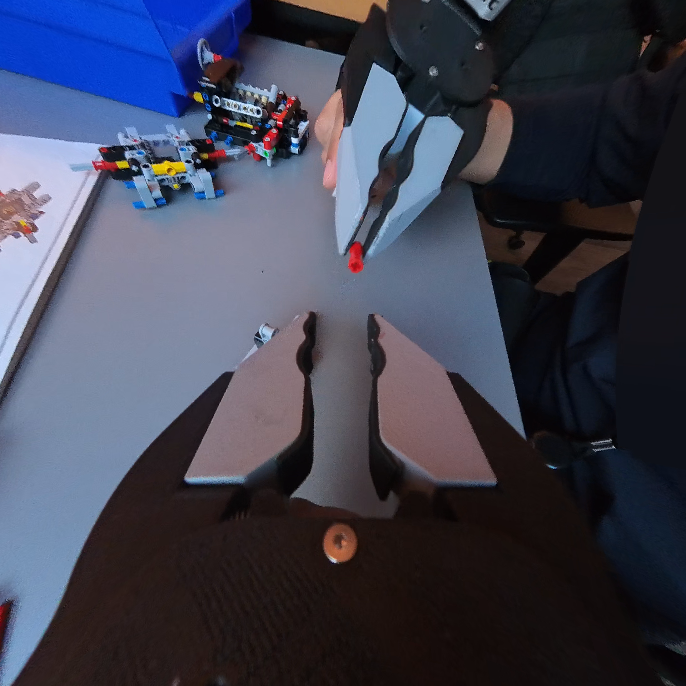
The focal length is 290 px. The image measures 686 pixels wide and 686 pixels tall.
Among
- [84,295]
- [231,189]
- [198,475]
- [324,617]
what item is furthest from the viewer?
[231,189]

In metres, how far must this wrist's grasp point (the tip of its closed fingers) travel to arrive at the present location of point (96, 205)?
0.239

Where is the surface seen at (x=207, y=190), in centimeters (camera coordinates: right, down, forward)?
(-11.6, -13.2, 24.8)

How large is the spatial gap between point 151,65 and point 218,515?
1.235 ft

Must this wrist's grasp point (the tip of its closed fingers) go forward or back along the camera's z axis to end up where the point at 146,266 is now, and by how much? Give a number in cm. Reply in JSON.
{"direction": "forward", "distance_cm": 6.6}

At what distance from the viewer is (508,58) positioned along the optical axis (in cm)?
76.0

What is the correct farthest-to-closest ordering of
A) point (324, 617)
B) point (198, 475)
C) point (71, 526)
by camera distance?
1. point (71, 526)
2. point (198, 475)
3. point (324, 617)

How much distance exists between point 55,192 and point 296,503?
0.980 feet

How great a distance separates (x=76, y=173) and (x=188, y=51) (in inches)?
5.98

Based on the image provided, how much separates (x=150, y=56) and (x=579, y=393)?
0.469 m

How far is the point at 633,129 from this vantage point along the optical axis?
262 mm

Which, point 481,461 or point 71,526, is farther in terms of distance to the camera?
point 71,526

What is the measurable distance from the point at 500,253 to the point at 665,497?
133.5 centimetres

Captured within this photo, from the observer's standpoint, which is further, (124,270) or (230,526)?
(124,270)

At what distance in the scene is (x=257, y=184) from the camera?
10.89 inches

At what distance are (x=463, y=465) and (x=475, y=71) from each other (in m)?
0.220

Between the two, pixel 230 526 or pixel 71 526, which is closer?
pixel 230 526

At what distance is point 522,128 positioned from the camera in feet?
0.943

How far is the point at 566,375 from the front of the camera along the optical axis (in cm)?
25.6

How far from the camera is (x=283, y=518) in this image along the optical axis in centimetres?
5.3

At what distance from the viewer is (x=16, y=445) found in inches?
6.19

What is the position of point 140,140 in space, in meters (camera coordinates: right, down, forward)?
(-0.169, -0.168, 0.239)

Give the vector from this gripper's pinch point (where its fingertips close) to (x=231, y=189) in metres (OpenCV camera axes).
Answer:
(-0.103, -0.128, 0.116)

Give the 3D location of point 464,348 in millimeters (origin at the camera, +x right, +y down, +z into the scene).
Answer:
(98, 5, 233)

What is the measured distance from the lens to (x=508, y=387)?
22.3 centimetres

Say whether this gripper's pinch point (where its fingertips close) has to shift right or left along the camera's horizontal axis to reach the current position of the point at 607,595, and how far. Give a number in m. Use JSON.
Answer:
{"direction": "right", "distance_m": 0.044}

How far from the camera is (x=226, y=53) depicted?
332mm
